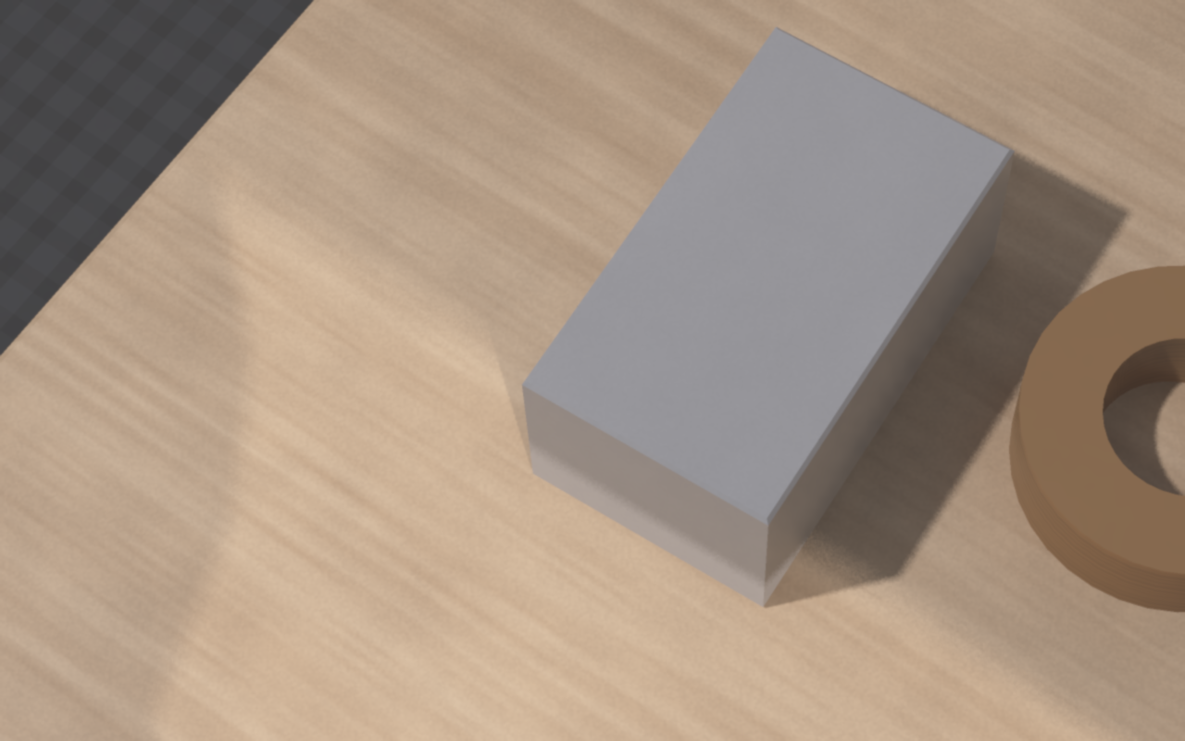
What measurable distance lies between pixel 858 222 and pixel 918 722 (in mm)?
92

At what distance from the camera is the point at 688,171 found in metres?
0.530

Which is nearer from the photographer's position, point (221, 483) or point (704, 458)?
point (704, 458)

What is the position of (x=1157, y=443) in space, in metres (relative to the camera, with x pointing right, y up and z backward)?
(0.108, -0.014, -0.550)

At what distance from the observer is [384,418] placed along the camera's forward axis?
1.827 feet

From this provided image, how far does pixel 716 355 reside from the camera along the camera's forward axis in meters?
0.514

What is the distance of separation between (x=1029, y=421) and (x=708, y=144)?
3.07 inches

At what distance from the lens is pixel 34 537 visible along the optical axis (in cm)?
54.8

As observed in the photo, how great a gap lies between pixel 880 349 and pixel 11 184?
104.1cm

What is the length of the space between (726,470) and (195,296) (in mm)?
125

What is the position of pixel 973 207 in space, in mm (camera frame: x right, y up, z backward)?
(69, 30, -526)

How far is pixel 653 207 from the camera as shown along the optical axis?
527mm

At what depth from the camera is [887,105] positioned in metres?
0.535

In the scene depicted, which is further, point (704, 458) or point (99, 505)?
point (99, 505)

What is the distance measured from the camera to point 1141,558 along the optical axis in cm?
51.9

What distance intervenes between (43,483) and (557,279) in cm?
10.7

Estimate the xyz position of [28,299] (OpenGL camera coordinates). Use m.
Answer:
(-0.286, 0.036, -1.461)

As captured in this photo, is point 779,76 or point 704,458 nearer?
point 704,458

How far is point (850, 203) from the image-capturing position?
52.6 centimetres

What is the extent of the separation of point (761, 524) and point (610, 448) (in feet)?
0.104

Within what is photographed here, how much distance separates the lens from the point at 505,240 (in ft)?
1.878
